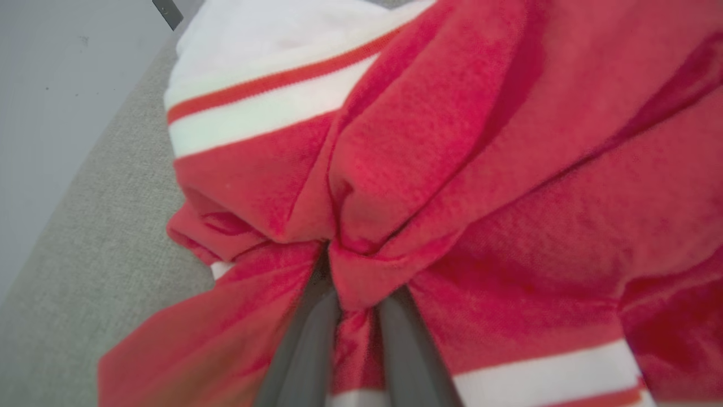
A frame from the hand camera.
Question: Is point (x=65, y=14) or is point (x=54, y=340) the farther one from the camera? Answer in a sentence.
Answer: Between point (x=54, y=340) and point (x=65, y=14), the one that lies farther from the camera is point (x=65, y=14).

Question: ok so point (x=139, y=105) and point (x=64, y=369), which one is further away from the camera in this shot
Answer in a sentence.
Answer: From the camera's viewpoint, the farther of point (x=139, y=105) and point (x=64, y=369) is point (x=139, y=105).

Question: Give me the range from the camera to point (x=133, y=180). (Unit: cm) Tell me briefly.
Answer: The picture puts point (x=133, y=180) at a depth of 13.6 cm.

